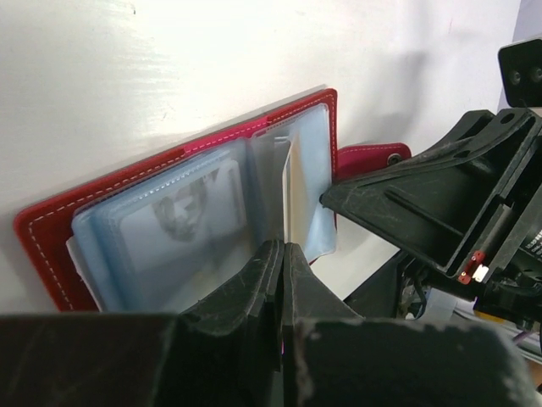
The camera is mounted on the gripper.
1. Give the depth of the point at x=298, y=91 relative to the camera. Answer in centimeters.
~18.5 centimeters
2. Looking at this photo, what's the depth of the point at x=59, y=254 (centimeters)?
~11.6 centimeters
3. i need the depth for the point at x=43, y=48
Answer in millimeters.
~102 millimeters
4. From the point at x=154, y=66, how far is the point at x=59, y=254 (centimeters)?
~6.7 centimeters
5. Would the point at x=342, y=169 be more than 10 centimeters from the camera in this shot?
yep
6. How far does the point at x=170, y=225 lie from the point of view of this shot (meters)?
~0.139 meters
